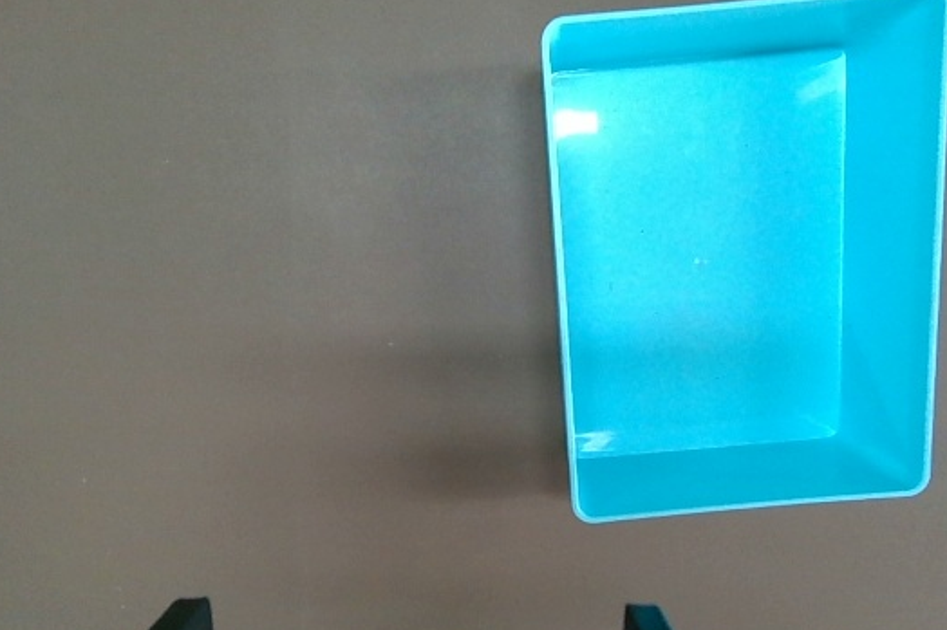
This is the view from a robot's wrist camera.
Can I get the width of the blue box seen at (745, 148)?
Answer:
Roughly 248 millimeters.
